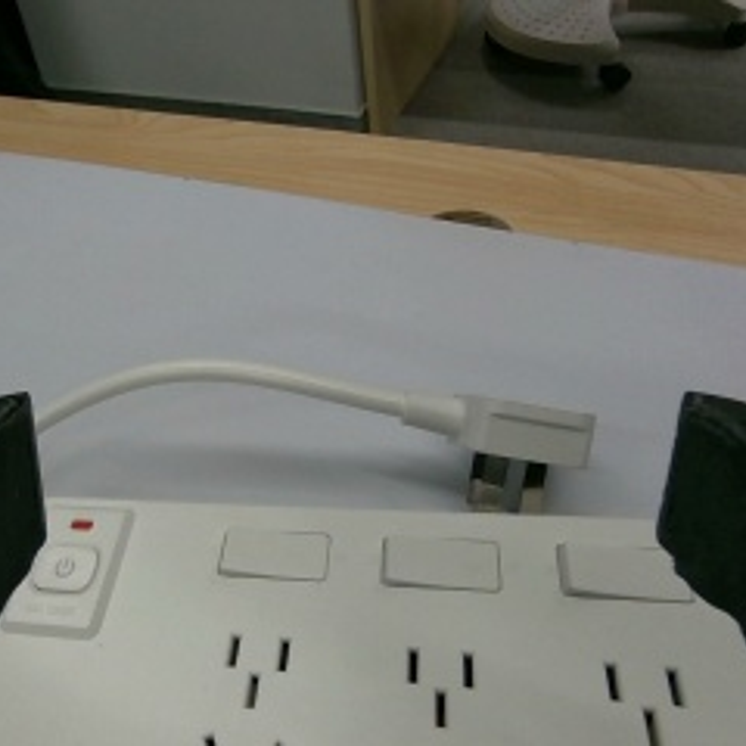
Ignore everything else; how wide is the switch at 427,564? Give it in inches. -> 0.5 in
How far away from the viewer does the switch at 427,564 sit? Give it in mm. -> 174 mm
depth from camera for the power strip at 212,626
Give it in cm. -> 17.3 cm
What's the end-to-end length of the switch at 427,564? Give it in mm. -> 29 mm
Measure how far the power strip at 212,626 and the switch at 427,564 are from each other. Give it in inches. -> 2.3 in
